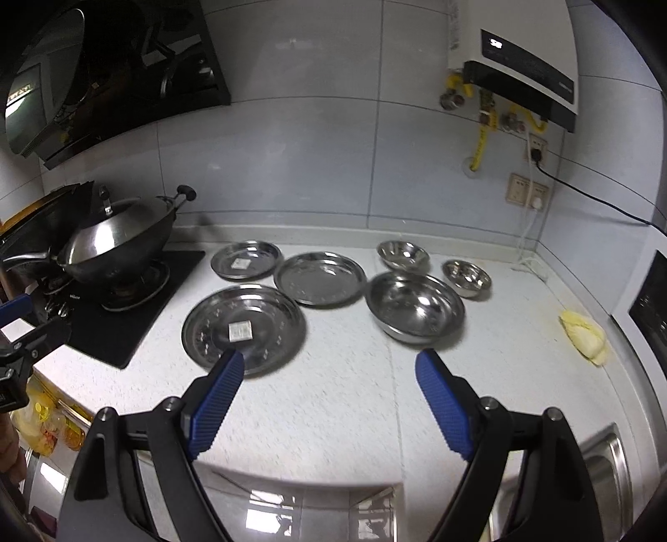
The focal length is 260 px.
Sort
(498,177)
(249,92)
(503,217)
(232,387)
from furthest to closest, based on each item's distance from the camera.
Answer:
1. (503,217)
2. (498,177)
3. (249,92)
4. (232,387)

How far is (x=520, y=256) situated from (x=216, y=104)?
3.090 ft

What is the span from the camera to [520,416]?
0.06 metres

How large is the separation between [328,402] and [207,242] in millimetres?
571

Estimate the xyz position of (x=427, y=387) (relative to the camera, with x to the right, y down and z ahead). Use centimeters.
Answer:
(4.4, 4.8, 10.3)

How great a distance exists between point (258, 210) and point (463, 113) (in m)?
0.58

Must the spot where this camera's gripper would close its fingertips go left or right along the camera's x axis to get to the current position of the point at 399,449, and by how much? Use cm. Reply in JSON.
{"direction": "right", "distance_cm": 8.2}

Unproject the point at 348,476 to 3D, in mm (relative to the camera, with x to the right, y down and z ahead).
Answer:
(20, 223, 229)

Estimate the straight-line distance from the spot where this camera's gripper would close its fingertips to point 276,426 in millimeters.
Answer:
221

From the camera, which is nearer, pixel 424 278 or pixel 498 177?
pixel 424 278

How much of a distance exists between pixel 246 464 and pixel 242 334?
0.716 feet

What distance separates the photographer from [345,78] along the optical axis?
436 mm

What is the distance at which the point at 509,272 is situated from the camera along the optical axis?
61.4 centimetres

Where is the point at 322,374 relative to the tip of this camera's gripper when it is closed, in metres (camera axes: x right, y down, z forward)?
(-0.014, 0.098, 0.222)

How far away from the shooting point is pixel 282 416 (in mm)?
291

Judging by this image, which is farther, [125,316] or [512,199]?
[512,199]

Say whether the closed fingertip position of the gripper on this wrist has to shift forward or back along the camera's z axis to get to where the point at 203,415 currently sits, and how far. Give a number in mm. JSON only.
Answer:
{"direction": "back", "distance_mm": 59}

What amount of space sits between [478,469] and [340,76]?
635mm

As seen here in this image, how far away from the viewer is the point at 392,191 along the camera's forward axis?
59.2 cm

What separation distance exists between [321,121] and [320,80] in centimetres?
10.3

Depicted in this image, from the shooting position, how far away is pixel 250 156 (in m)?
0.55

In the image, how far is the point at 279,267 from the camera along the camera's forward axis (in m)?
0.55

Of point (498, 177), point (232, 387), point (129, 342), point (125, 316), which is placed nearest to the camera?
point (232, 387)

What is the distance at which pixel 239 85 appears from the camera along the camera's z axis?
44.1cm

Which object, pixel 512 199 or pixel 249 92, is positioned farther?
pixel 512 199

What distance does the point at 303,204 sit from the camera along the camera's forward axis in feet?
2.04

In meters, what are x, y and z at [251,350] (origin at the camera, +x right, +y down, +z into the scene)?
(-0.125, 0.109, 0.379)
